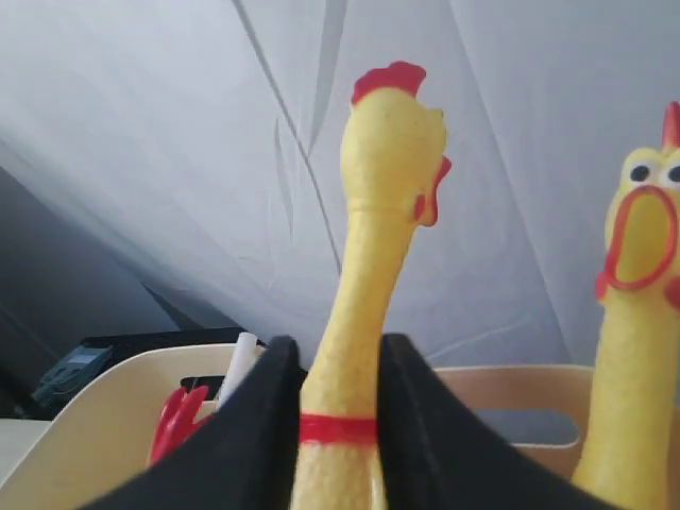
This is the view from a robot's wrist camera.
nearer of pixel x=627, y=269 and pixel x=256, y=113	pixel x=627, y=269
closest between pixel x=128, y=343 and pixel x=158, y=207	pixel x=158, y=207
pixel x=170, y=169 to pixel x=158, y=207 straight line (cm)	6.4
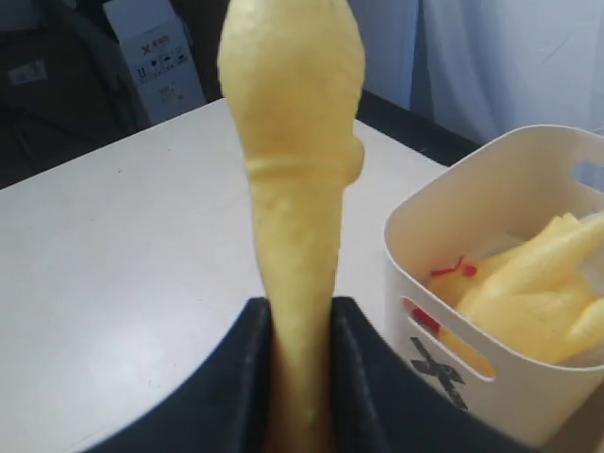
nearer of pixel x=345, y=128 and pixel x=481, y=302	pixel x=345, y=128
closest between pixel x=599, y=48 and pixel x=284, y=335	pixel x=284, y=335
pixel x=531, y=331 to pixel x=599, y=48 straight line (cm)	39.5
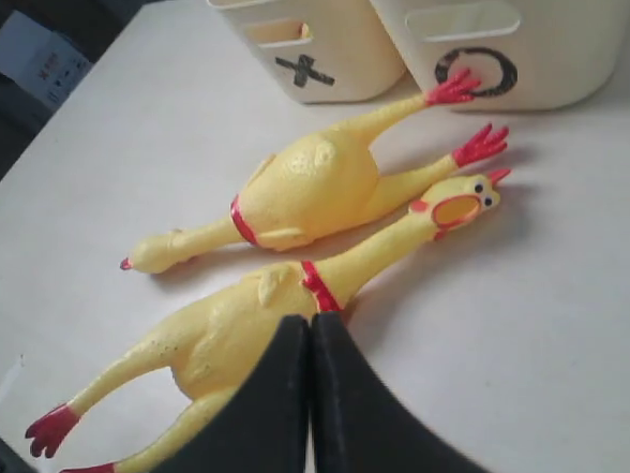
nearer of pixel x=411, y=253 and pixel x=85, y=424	pixel x=411, y=253
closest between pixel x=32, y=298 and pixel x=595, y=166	pixel x=595, y=166
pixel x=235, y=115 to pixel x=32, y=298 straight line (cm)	32.4
